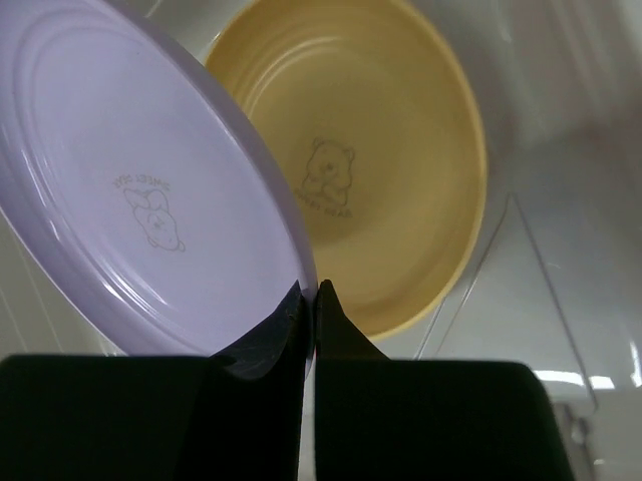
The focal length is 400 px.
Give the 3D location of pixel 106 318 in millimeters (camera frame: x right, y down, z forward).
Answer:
(-126, 46, 221)

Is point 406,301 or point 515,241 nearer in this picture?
point 515,241

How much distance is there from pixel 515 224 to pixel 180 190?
152mm

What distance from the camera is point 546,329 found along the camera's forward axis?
19.1cm

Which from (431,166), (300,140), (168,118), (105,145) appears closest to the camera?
(168,118)

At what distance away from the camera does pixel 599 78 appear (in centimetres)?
15.2

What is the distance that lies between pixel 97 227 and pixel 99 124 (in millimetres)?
66

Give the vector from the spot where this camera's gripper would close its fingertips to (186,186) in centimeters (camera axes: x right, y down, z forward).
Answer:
(-5.2, -3.9, 0.8)

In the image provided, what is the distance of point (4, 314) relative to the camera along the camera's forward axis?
42.6 centimetres

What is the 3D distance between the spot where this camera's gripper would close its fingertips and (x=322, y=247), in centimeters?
9.4

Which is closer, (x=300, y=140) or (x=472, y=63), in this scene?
(x=472, y=63)

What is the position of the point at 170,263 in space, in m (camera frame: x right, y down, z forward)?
(-0.077, 0.012, 0.190)

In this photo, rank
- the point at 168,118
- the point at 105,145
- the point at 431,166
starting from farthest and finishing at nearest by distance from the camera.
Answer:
the point at 431,166
the point at 105,145
the point at 168,118

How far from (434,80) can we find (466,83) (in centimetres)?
1.6

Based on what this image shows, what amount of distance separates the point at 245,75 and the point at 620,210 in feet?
0.685

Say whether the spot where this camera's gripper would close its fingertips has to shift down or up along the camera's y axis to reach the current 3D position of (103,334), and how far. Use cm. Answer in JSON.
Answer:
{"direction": "down", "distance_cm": 3.6}

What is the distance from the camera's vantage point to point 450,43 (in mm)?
181

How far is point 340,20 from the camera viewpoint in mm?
198

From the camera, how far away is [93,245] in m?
0.213

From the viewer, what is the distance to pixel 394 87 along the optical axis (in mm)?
193

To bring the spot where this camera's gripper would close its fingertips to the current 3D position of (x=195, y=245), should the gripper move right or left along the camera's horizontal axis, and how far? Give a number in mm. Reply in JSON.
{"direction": "left", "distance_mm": 54}

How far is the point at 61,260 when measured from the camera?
216 millimetres

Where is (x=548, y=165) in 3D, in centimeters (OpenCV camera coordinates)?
(9.6, -3.2, 17.2)

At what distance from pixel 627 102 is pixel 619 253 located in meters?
0.061

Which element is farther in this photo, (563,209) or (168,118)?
(563,209)

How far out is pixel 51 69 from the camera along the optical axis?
0.154 m

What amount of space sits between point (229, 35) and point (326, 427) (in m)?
0.243
